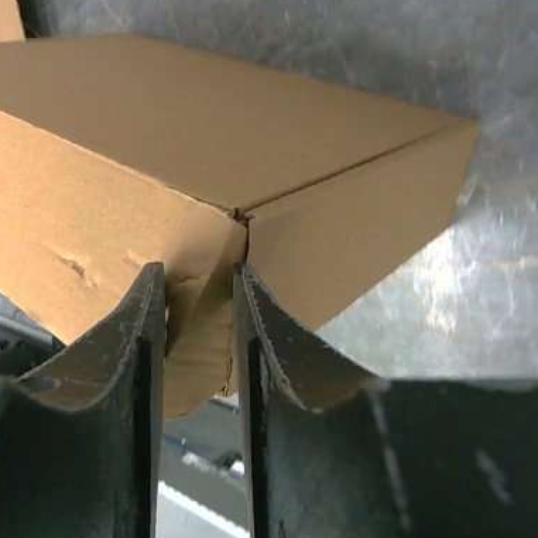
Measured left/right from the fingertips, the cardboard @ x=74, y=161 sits 40 millimeters left.
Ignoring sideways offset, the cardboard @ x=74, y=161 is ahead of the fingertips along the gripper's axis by 43 millimeters.
